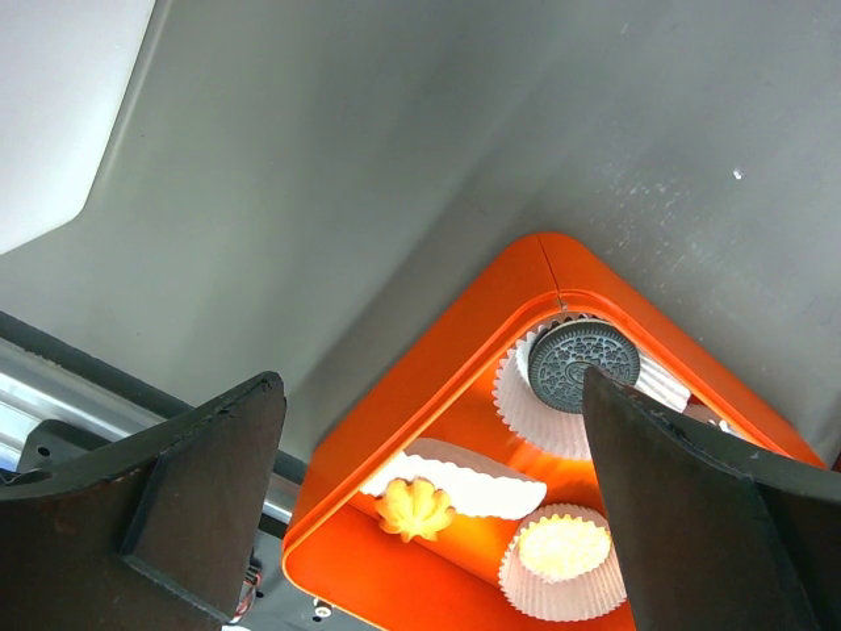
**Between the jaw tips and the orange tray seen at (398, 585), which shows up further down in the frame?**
the orange tray seen at (398, 585)

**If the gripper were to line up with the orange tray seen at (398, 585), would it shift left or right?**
left

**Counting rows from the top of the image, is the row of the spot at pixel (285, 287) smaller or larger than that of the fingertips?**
smaller

